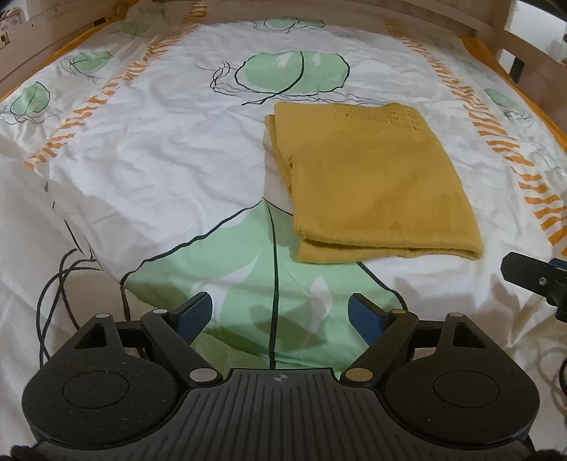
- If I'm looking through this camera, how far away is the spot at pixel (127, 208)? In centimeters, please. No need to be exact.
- Looks like 23 centimeters.
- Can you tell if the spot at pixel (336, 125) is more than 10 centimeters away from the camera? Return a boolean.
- True
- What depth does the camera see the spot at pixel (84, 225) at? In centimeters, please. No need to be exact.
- I'd estimate 21 centimeters.
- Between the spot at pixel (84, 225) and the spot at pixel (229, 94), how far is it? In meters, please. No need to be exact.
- Around 0.28 meters.
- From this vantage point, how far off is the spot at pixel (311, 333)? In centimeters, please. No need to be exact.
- I'd say 17 centimeters.
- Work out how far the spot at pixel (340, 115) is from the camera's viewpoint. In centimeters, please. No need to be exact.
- About 27 centimeters from the camera.
